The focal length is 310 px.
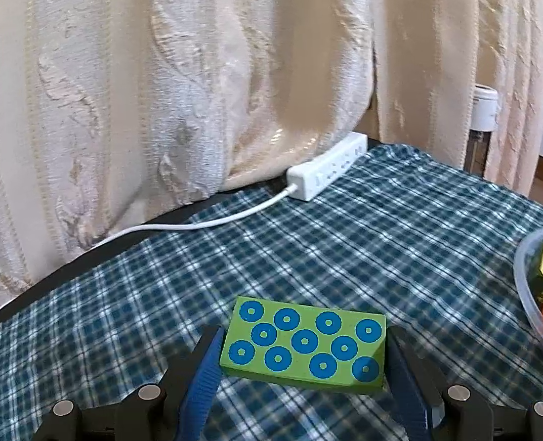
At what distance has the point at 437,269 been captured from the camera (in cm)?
27.8

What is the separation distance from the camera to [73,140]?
0.323 m

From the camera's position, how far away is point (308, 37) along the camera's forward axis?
383 mm

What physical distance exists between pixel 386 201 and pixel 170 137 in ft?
0.945

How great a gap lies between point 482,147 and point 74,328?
0.860 m

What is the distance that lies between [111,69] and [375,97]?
0.465 metres

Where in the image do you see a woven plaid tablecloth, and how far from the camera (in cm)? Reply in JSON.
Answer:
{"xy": [352, 261], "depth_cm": 31.3}

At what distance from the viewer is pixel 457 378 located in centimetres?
18.2

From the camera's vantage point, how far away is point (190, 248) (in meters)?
0.377

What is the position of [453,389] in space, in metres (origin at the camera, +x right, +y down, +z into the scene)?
(0.050, 0.046, 0.066)

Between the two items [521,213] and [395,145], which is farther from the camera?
[395,145]

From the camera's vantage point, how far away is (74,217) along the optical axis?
0.364 m

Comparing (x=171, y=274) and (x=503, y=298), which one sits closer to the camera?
(x=503, y=298)

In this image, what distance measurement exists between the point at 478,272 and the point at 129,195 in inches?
16.95

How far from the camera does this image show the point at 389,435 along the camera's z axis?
0.161 m

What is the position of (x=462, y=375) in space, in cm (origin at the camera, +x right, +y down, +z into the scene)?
(14.5, 11.7, 18.3)

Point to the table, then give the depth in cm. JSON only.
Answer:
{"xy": [403, 235], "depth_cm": 33.2}

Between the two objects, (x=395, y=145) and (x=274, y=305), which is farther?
(x=395, y=145)

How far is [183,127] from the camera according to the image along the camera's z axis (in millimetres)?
339
